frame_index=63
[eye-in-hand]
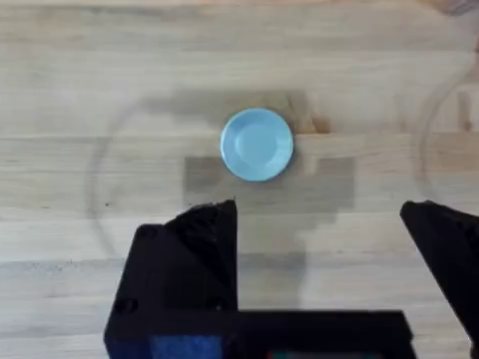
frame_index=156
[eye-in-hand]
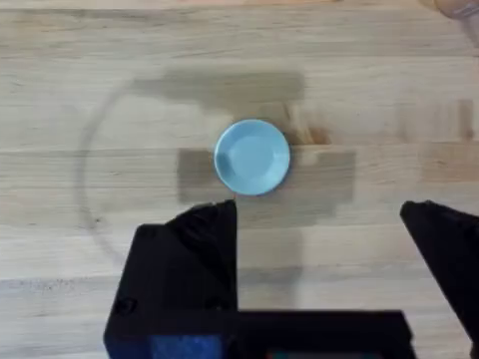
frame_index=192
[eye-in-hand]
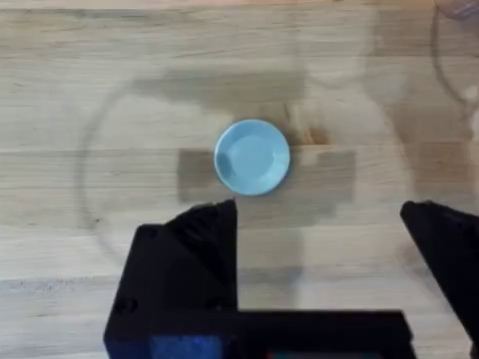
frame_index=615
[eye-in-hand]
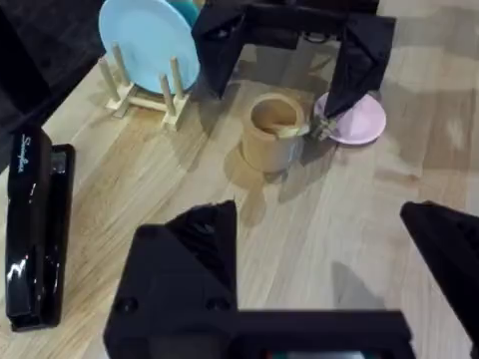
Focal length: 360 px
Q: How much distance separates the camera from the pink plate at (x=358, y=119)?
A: ~411 millimeters
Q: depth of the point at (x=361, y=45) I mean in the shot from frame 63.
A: ~403 millimeters
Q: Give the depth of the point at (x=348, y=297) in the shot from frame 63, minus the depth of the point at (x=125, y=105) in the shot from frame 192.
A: 61 millimeters
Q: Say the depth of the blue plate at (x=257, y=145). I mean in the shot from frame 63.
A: ~403 millimeters
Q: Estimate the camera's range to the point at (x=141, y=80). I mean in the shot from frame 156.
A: ~372 millimeters
